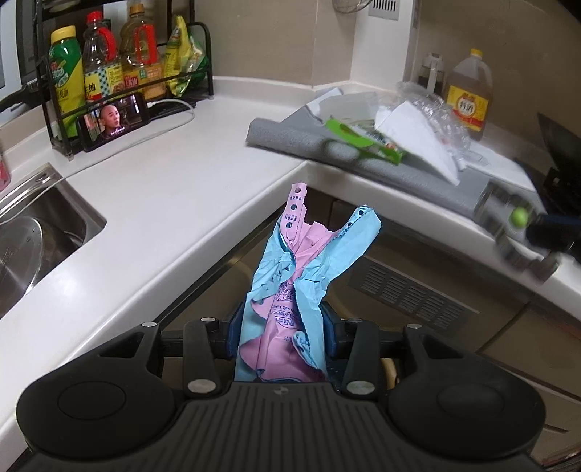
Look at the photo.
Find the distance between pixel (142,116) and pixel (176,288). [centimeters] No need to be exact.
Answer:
I get 45 centimeters.
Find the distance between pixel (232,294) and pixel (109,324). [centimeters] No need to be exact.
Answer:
I get 19 centimeters.
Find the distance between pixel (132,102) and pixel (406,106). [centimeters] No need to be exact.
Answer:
I get 53 centimeters.
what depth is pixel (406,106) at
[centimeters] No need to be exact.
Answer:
36 centimeters from the camera.
